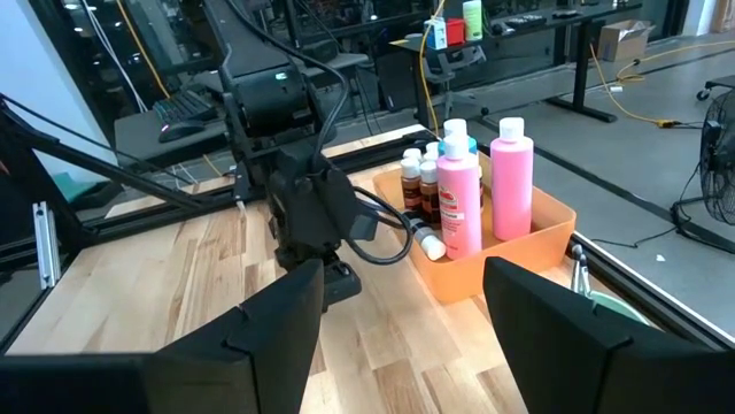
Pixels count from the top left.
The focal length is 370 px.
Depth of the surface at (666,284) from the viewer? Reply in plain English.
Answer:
The camera sees the surface at (666,284) at a depth of 143.6 cm.
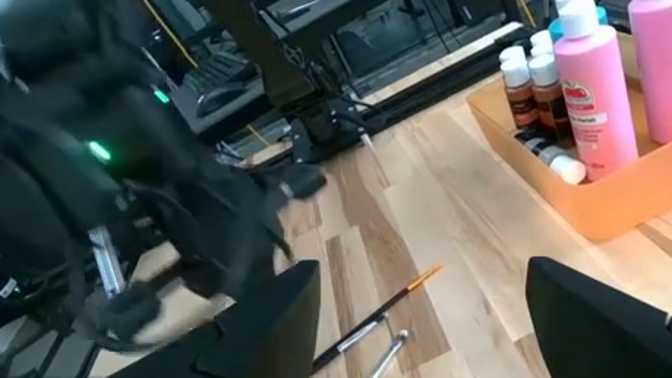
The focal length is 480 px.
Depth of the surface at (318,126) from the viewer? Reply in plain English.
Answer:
The camera sees the surface at (318,126) at a depth of 74.7 cm.
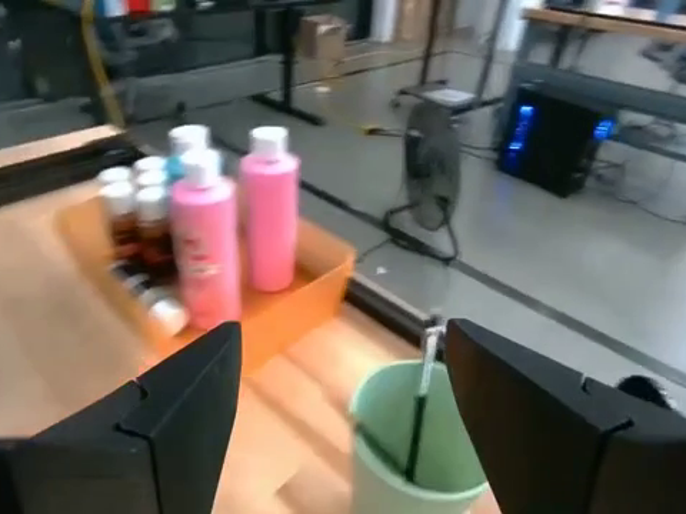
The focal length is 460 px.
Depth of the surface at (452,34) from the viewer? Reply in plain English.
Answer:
The camera sees the surface at (452,34) at a depth of 472.8 cm.
